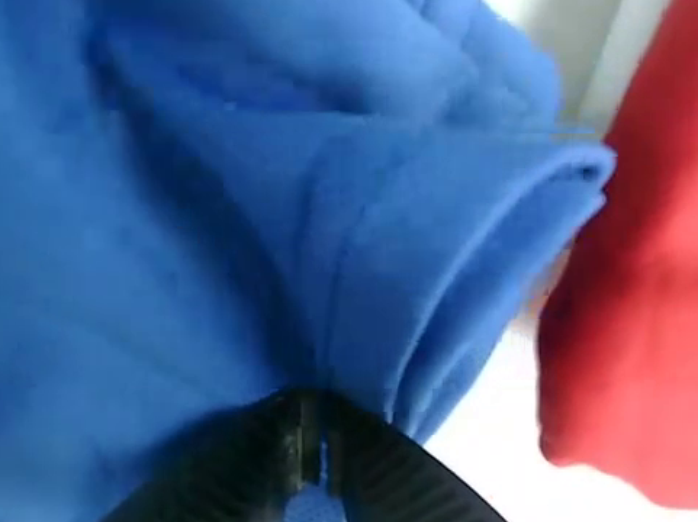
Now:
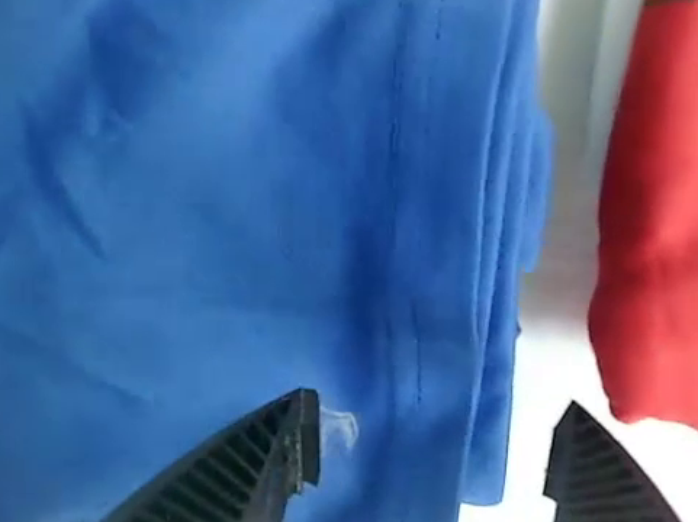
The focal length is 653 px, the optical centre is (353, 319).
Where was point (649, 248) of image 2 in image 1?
[648, 251]
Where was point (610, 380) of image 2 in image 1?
[548, 408]
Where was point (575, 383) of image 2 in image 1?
[500, 390]
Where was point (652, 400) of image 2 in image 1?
[598, 446]
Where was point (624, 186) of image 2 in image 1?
[637, 150]
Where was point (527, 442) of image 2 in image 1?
hidden
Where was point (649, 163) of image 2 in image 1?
[682, 124]
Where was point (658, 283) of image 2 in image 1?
[650, 296]
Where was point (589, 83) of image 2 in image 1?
[616, 3]
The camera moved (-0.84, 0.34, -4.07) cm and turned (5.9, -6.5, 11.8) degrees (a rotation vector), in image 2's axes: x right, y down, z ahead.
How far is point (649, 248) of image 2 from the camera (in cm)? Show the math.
In image 1: (648, 251)
Lens distortion: small
Without the rotation = (648, 251) rotated by (-5.9, 6.5, -11.8) degrees = (724, 247)
Disparity in x = 724 − 649 = 75 px
Pixels from centre = 724 − 353 = 371 px
Depth = (focal length × move right − pixels from centre × move ahead) ÷ disparity = (653 × (-0.84) − 371 × (-4.07)) ÷ 75 = (-548.52 − (-1509.97)) ÷ 75 = 961.45 ÷ 75 = 12.8 cm
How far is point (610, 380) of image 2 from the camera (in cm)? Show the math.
In image 1: (548, 408)
Lens distortion: small
Without the rotation = (548, 408) rotated by (-5.9, 6.5, -11.8) degrees = (658, 430)
Disparity in y = 430 − 380 = 50 px
Pixels from centre = 430 − 319 = 111 px
Depth = (focal length × move down − pixels from centre × move ahead) ÷ disparity = (653 × 0.34 − 111 × (-4.07)) ÷ 50 = (222.02 − (-451.77)) ÷ 50 = 673.79 ÷ 50 = 13.5 cm
